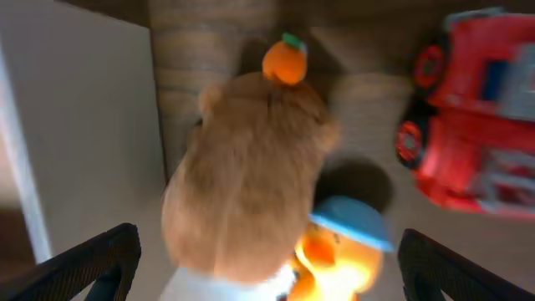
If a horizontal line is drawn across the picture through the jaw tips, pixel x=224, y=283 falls below it.
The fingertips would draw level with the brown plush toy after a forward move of 3 cm.
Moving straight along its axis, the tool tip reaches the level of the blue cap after 5 cm.
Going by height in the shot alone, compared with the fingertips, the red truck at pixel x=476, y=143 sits higher.
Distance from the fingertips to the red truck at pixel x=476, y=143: 10 cm.
